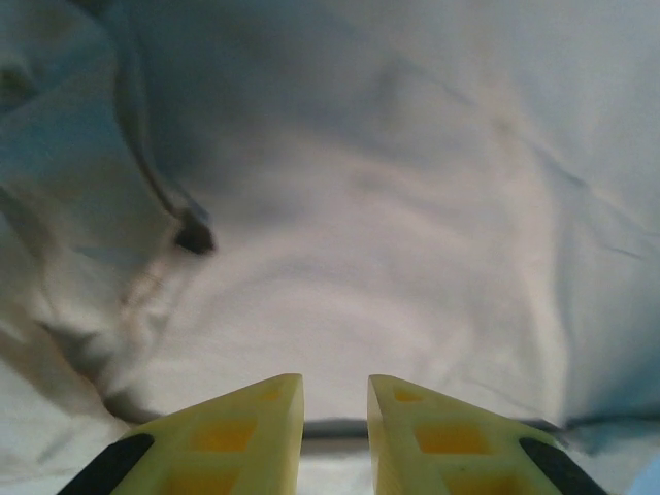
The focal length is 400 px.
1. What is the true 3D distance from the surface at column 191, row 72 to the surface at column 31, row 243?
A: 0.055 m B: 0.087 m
A
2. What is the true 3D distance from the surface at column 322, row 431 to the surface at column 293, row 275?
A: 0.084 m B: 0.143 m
A
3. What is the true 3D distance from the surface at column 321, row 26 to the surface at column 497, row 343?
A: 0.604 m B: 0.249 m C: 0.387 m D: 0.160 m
D
